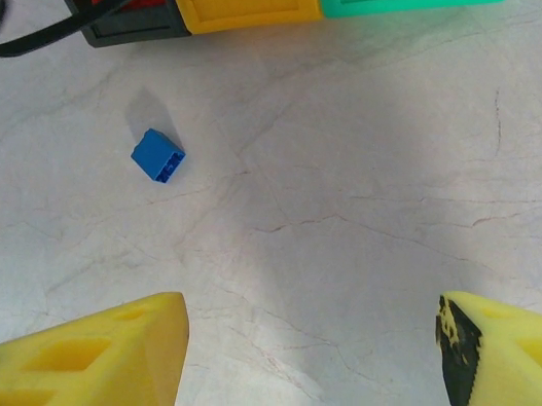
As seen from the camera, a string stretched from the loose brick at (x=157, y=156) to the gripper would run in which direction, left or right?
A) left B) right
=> B
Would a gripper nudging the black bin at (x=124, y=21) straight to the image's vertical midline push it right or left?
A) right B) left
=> A
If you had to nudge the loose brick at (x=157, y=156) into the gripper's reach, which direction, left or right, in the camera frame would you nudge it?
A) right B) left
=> A
